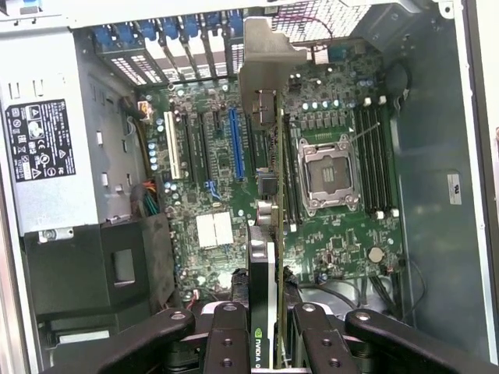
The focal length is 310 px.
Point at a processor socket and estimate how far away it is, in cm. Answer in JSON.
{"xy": [328, 171], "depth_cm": 40.5}
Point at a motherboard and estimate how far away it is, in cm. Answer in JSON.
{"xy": [208, 152], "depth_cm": 40.3}
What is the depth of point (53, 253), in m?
0.256
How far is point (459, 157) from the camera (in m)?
0.282
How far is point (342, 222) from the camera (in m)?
0.410
